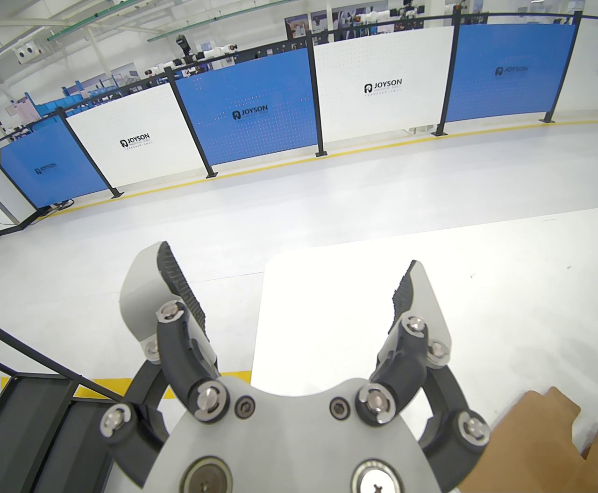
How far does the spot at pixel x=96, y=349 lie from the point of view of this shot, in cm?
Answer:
127.1 cm
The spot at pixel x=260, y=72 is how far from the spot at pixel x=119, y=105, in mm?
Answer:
1518 mm
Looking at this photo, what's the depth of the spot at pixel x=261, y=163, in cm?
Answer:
265.7 cm
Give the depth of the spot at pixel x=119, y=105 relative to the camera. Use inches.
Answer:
86.9 in
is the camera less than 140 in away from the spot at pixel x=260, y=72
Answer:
Yep
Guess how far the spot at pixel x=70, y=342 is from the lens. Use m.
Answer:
1.337 m
